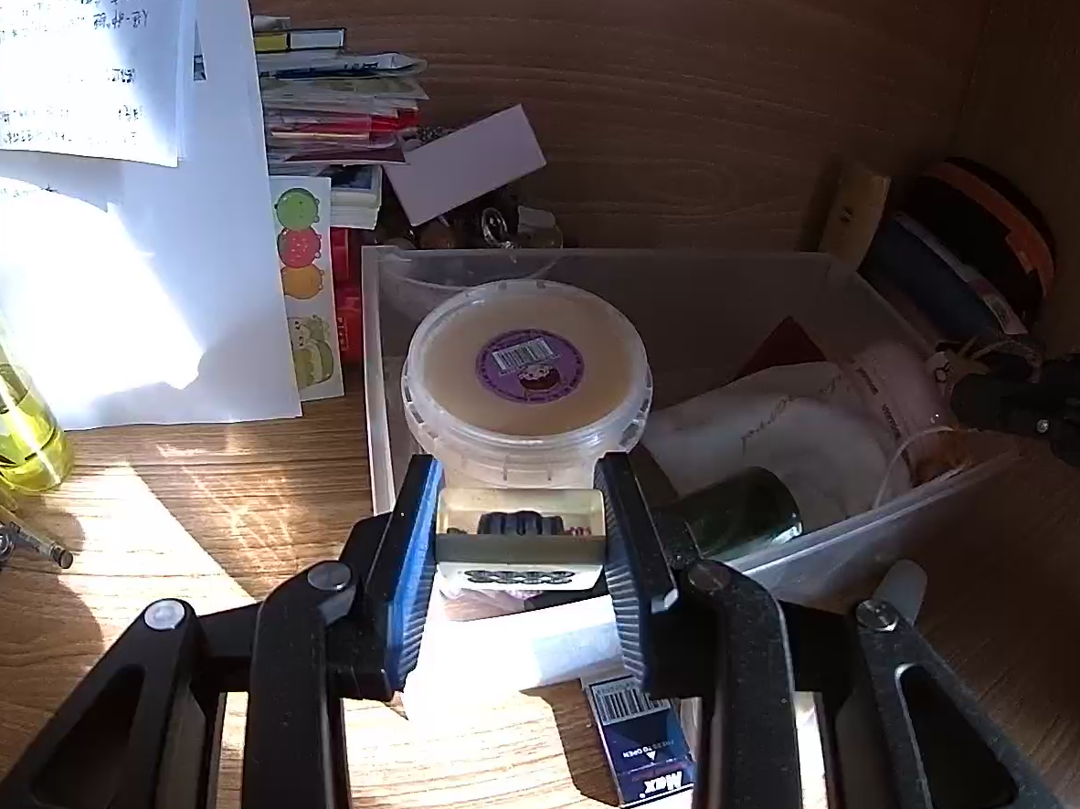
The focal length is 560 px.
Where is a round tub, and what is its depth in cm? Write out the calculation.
Position in the image: (526, 377)
Edges: (401, 383), (651, 383)
Size in the image = 651 - 401 = 250 px
Actual size ~ 6.5 cm
Depth = focal length * actual size / size in the image = 560 * 6.5 / 250 = 14.6 cm
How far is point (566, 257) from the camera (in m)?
0.25
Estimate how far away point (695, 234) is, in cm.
40.9
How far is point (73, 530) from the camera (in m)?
0.17
